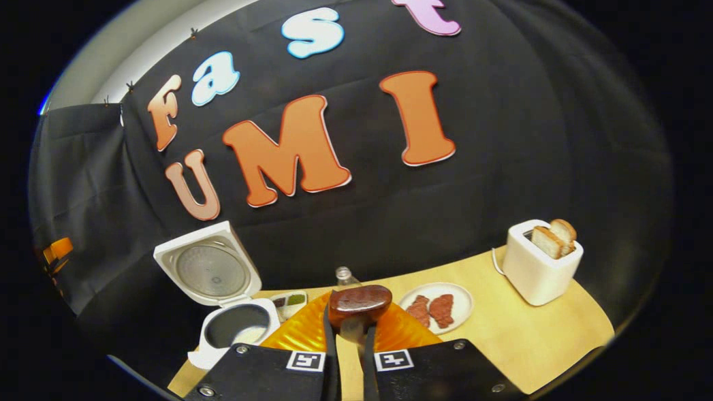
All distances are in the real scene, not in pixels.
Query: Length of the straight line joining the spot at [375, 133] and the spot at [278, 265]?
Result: roughly 0.600 meters
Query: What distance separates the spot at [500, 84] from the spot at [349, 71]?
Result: roughly 0.466 meters
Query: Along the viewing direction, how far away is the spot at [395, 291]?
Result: roughly 0.609 meters
